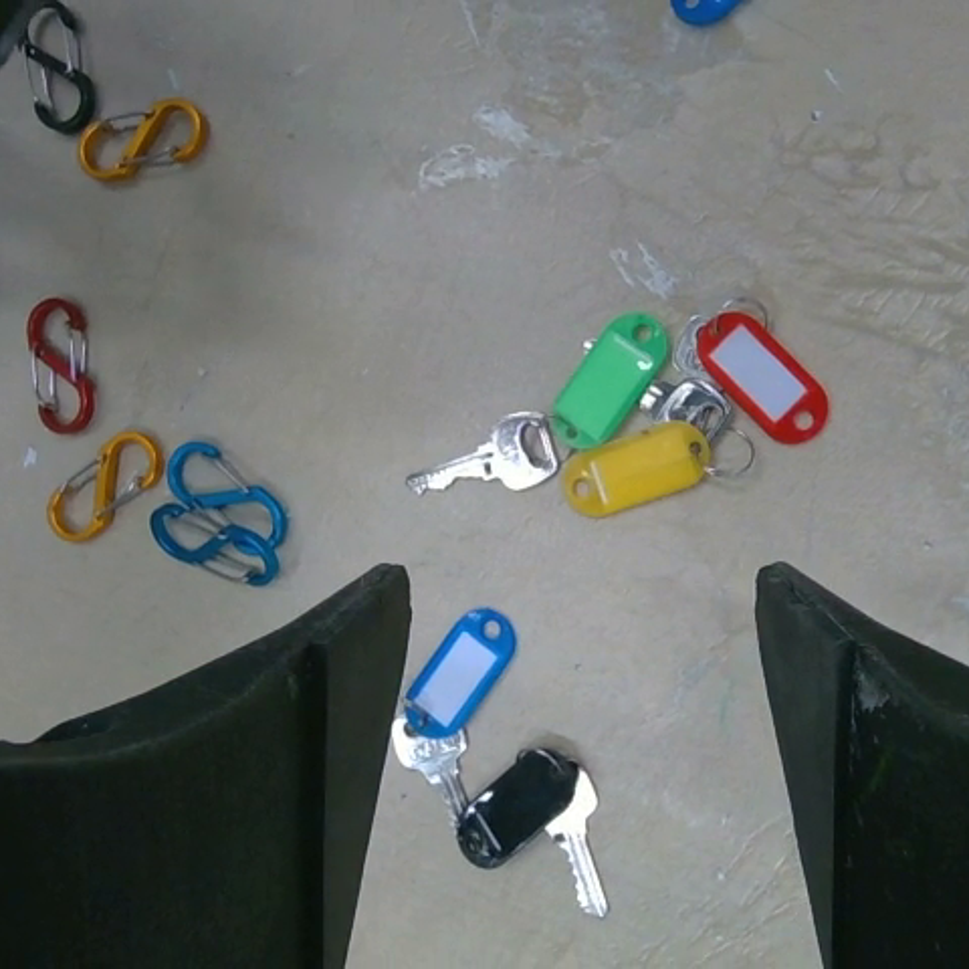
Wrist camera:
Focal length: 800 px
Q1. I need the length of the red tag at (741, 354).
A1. Looks like 48 mm.

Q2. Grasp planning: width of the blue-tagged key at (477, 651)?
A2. 22 mm wide.

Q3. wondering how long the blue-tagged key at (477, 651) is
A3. About 49 mm, I think.

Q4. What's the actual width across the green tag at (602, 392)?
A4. roughly 22 mm

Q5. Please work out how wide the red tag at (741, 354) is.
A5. It's about 21 mm across.

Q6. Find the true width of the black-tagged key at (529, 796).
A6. That'd be about 21 mm.

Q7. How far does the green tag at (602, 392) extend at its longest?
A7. It's 49 mm long.

